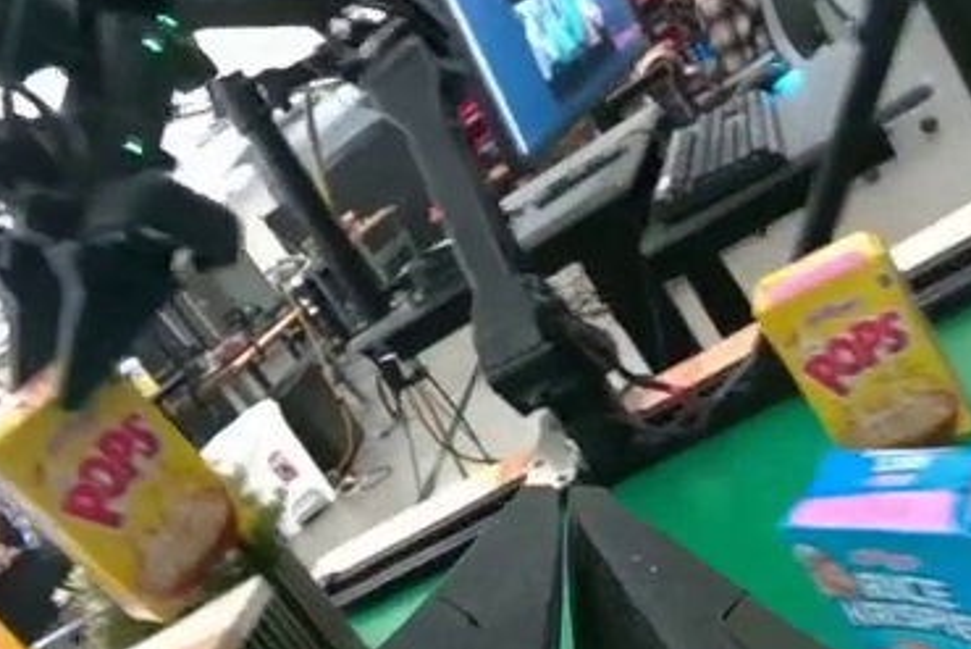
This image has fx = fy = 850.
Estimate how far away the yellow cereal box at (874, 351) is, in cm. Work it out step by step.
Real size: about 7.4 cm
Edge pixels: (805, 391), (928, 321)
Apparent size = sqrt((928 - 805)^2 + (391 - 321)^2) = 142 px
Depth = focal length * real size / apparent size = 850 * 7.4 / 142 = 44.3 cm
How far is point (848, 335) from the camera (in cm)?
46.4
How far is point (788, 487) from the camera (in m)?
0.533
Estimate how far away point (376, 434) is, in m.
4.816
